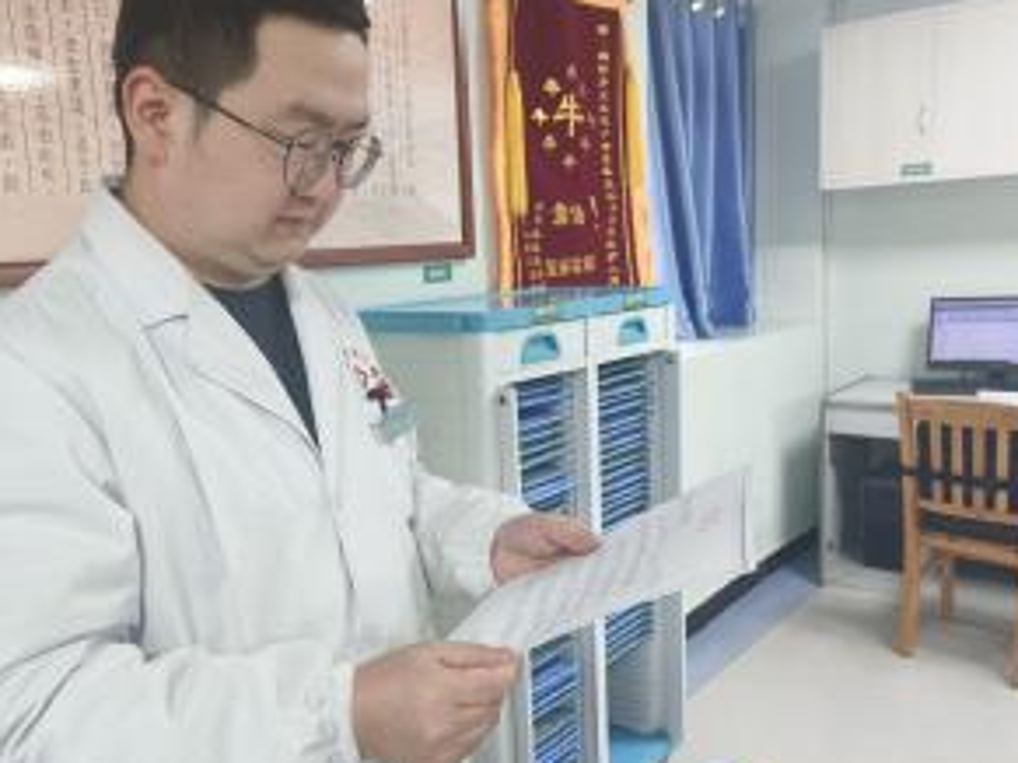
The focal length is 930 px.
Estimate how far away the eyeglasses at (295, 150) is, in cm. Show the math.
Edge pixels: (175, 88), (380, 139)
Real size ~ 15.7 cm
Apparent size = sqrt((380 - 175)**2 + (139 - 88)**2) = 211 px
Distance from the camera = focal length * real size / apparent size = 930 * 15.7 / 211 = 69.2 cm
